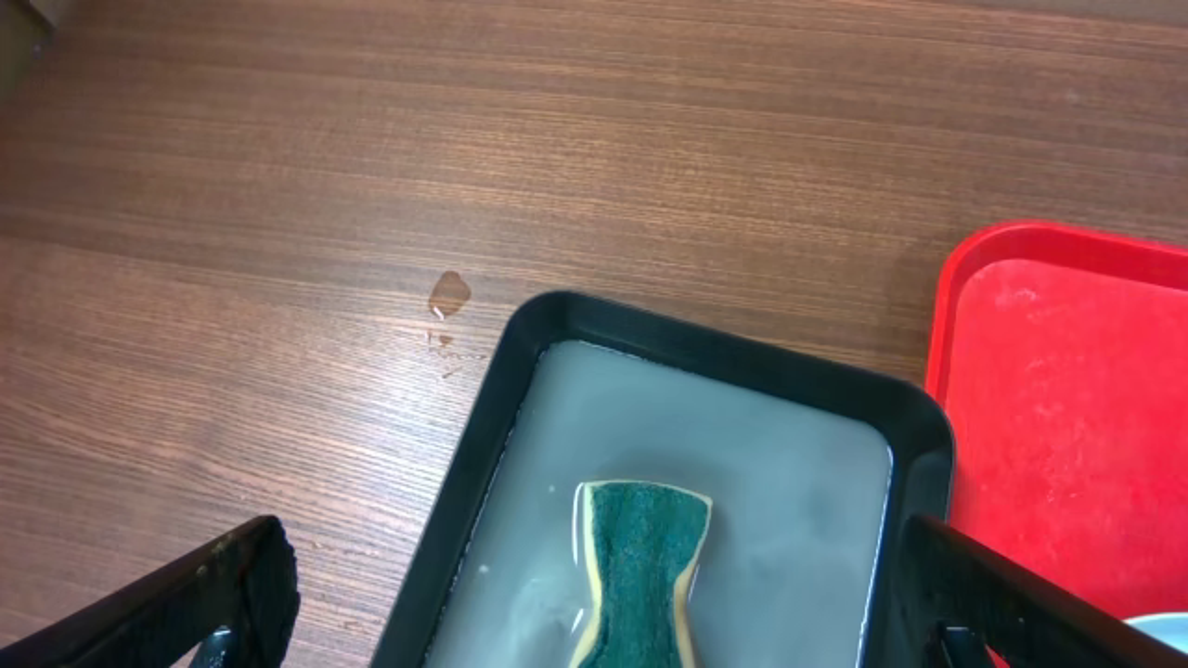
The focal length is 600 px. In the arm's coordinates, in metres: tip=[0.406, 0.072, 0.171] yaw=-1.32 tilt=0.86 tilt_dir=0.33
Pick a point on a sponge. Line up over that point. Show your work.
Sponge: pixel (645, 518)
Where the gripper would land: (628, 573)
Error right in the image ≈ 0.007 m
Error up in the image ≈ 0.021 m
Image right, in the arm's axes = (cos(yaw), sin(yaw)) = (cos(-1.32), sin(-1.32)) = (0.248, -0.969)
Image up, in the arm's axes = (-sin(yaw), cos(yaw)) = (0.969, 0.248)
Move = error right × image right + error up × image up = 0.007 × (0.248, -0.969) + 0.021 × (0.969, 0.248) = (0.022, -0.002) m
New position = tip + move = (0.406, 0.072) + (0.022, -0.002) = (0.428, 0.070) m
Length of the move = √(0.022² + (-0.002)²) = 0.022 m
Lined up already (within 0.02 m)? 0.022 ≥ 0.02, so no
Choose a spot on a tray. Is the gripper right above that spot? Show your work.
Tray: pixel (1058, 355)
Where the gripper would land: (628, 573)
Error right in the image ≈ 0.202 m
Error up in the image ≈ 0.097 m
Image right, in the arm's axes = (cos(yaw), sin(yaw)) = (cos(-1.32), sin(-1.32)) = (0.248, -0.969)
Image up, in the arm's axes = (-sin(yaw), cos(yaw)) = (0.969, 0.248)
Move = error right × image right + error up × image up = 0.202 × (0.248, -0.969) + 0.097 × (0.969, 0.248) = (0.144, -0.172) m
New position = tip + move = (0.406, 0.072) + (0.144, -0.172) = (0.550, -0.100) m
Length of the move = √(0.144² + (-0.172)²) = 0.224 m
Lined up (within 0.02 m)? 0.224 ≥ 0.02, so no
